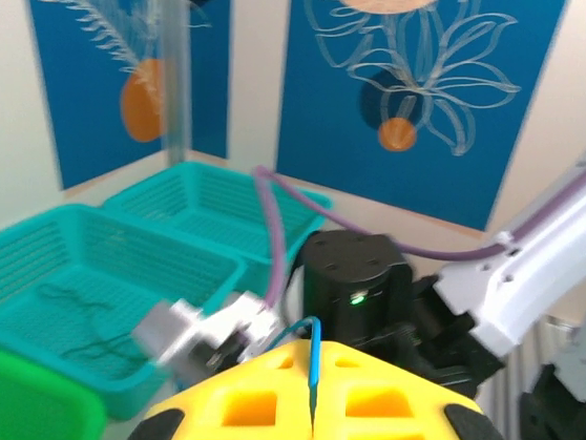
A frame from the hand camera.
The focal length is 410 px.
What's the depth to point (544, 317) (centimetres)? 71.1
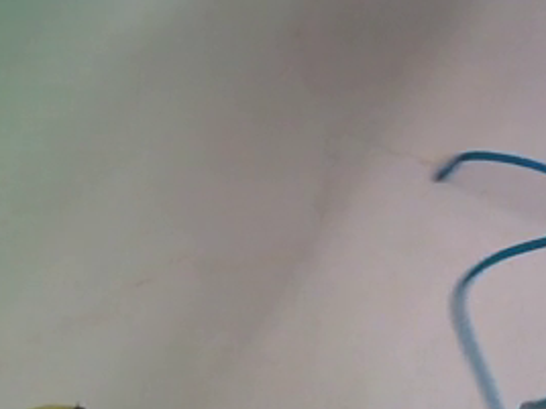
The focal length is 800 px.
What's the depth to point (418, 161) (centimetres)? 28.2
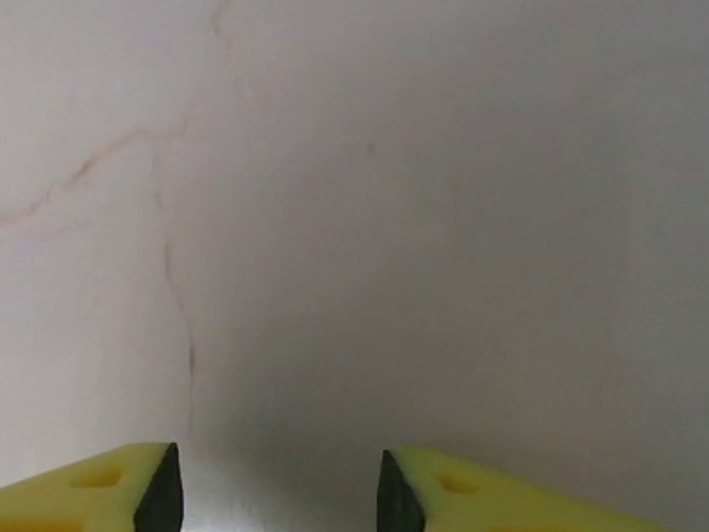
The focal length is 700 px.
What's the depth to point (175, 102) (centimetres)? 10.2
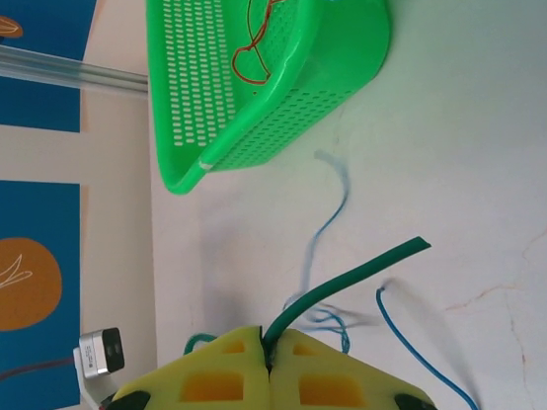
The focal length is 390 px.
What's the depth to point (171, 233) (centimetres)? 66.7
